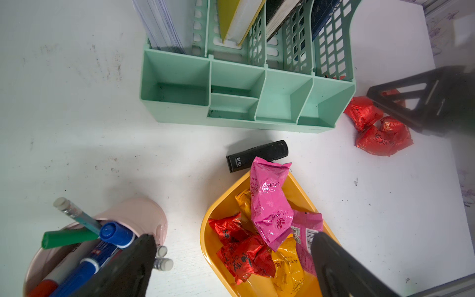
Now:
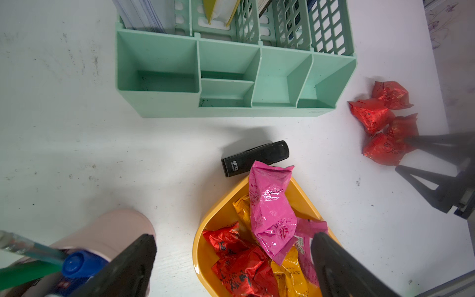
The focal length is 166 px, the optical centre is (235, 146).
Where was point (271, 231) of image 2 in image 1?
[268, 220]
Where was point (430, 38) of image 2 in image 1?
[431, 45]
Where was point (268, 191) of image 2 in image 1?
[266, 184]
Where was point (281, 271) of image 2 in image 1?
[280, 259]
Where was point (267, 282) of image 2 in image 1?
[266, 265]
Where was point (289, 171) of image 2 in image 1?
[286, 167]
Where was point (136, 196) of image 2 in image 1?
[151, 187]
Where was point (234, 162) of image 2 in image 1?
[237, 159]
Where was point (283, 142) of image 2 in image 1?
[283, 141]
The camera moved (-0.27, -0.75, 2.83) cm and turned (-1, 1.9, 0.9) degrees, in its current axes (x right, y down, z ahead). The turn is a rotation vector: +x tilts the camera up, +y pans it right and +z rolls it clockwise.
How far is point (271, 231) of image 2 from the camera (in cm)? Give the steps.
Same point in image 1: (268, 220)
Lens distortion: small, but non-square pixels can throw off triangulation
Depth ≈ 21.1 cm
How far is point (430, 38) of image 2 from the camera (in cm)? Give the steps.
Same point in image 1: (431, 45)
Lens distortion: small, but non-square pixels can throw off triangulation
Depth ≈ 48.1 cm
